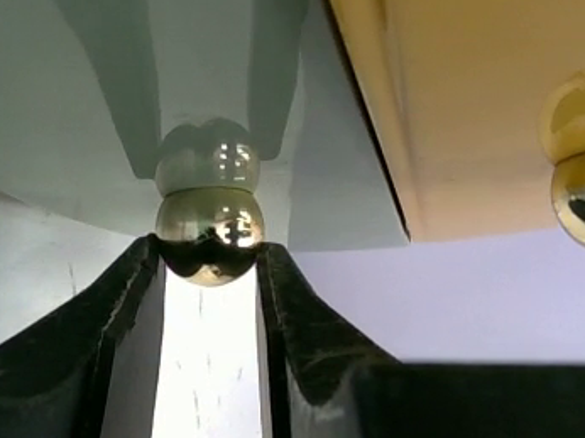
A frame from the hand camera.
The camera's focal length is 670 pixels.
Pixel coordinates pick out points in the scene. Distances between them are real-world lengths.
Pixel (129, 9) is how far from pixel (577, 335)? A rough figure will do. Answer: 49 cm
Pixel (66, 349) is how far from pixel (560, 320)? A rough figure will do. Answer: 48 cm
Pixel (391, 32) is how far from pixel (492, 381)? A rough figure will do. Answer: 6 cm
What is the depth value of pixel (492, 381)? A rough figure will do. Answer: About 4 cm from the camera.
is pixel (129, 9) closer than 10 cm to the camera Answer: Yes
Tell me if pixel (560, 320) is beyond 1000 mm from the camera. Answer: No
